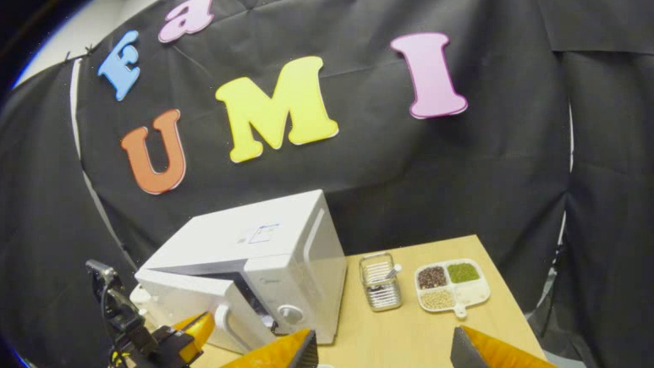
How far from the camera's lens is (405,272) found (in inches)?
24.55

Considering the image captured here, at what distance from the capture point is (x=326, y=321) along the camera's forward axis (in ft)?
1.481

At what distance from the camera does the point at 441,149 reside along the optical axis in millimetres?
730

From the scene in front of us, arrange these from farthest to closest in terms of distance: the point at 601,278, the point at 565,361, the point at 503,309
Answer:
the point at 565,361
the point at 601,278
the point at 503,309

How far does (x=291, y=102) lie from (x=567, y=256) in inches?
46.47

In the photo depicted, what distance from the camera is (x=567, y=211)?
26.99 inches

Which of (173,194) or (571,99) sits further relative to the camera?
(173,194)

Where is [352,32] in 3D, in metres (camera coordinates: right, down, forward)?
(0.047, -0.520, 0.689)

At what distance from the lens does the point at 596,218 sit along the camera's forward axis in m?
0.526

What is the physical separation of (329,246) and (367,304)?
17.6 cm

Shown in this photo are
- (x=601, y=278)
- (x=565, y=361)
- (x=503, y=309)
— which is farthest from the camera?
(x=565, y=361)

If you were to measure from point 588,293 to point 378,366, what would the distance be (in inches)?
35.69

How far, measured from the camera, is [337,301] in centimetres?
54.0

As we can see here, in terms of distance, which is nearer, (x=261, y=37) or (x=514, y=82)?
(x=514, y=82)

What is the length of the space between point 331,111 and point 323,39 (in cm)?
26.7

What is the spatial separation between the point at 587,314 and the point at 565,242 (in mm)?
375

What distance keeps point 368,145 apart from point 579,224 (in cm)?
79.7

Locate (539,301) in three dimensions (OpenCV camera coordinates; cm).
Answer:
(95.6, 57.6, 83.6)

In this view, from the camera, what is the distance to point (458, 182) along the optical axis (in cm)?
74.8

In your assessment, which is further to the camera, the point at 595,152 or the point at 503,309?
the point at 595,152

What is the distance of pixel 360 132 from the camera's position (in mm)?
768

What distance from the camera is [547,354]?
69.7 cm

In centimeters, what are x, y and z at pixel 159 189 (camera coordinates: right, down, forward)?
(-64.9, -0.8, 89.8)
